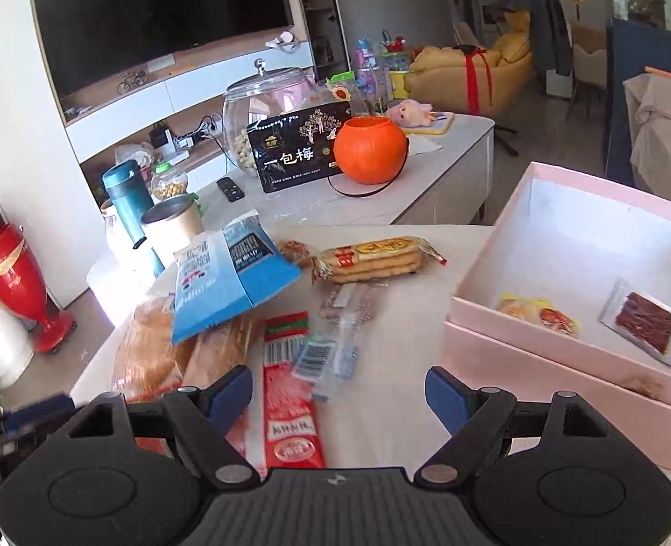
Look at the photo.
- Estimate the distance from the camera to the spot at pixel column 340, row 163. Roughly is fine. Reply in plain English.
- Looks like 691 mm.
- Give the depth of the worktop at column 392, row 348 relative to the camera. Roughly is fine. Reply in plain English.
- I'd say 224 mm.
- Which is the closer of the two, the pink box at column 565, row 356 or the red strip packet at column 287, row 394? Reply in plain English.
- The pink box is closer.
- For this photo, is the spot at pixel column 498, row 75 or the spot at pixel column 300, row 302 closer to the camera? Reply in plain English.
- That's the spot at pixel column 300, row 302.
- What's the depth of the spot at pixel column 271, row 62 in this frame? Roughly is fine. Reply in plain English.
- Somewhere near 1949 mm.
